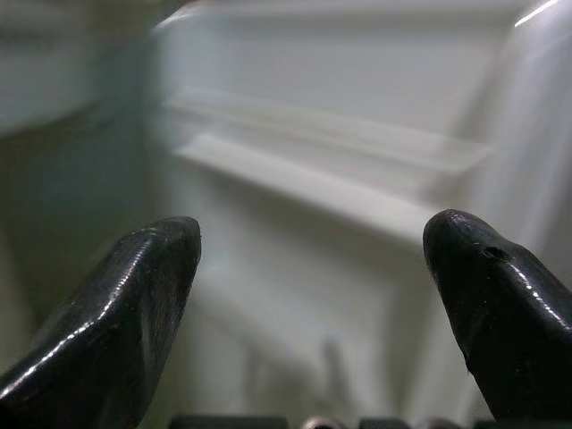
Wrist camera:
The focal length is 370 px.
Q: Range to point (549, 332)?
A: About 6.1cm.
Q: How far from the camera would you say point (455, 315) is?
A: Its depth is about 8.6cm.
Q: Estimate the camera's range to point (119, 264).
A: Close to 6.8cm.
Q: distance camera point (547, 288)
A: 6.4cm from the camera.
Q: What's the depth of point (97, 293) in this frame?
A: 6.1cm, roughly.
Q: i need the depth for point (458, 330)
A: That's 8.4cm.
